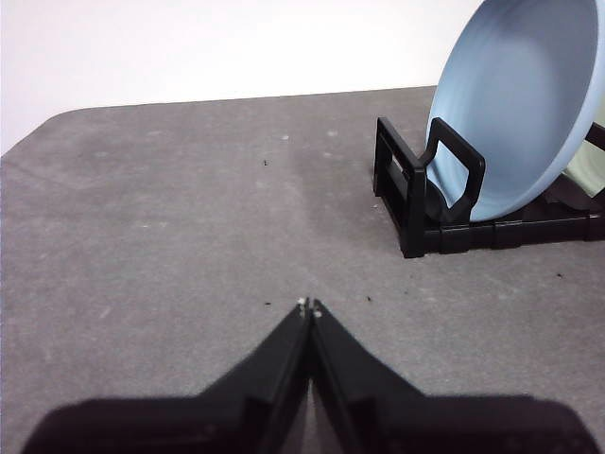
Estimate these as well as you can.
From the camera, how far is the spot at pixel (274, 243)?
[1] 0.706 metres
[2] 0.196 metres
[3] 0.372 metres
[3]
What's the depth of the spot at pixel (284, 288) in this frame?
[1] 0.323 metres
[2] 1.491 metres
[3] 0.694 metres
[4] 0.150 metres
[1]
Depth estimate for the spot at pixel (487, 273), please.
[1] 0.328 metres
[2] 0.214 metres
[1]
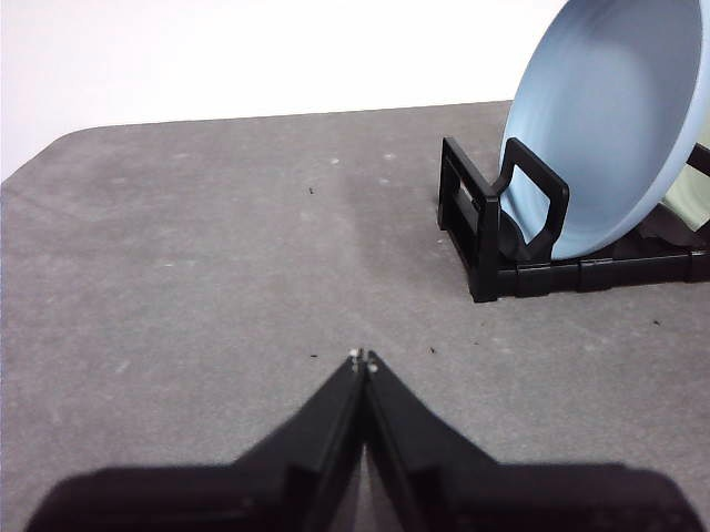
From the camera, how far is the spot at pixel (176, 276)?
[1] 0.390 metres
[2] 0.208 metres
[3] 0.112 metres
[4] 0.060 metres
[1]
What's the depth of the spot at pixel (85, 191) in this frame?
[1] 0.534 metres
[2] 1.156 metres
[1]
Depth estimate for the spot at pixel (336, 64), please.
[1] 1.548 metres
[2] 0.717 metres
[2]
